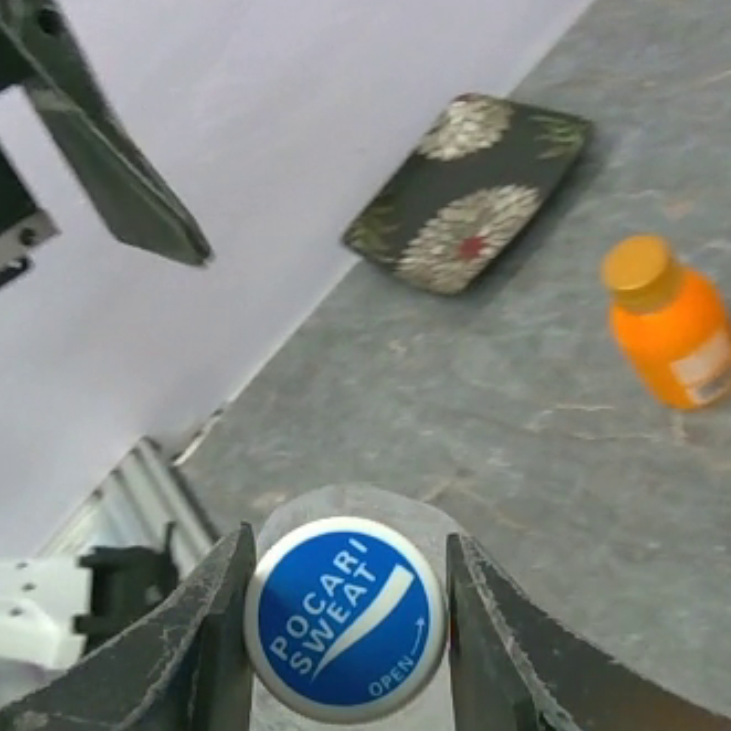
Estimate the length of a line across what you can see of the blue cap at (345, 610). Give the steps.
True size ≈ 2.9 cm
Endpoints: (345, 517), (345, 723)
Size in the image = 723 − 517 = 206 px
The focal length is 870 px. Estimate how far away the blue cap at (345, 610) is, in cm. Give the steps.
Depth = focal length × true size ÷ size in the image = 870 × 2.9 ÷ 206 = 12.2 cm
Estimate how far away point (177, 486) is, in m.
0.820
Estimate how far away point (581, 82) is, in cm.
77.4
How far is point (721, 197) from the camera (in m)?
0.621
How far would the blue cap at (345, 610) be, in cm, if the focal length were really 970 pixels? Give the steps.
Depth = focal length × true size ÷ size in the image = 970 × 2.9 ÷ 206 = 13.7 cm
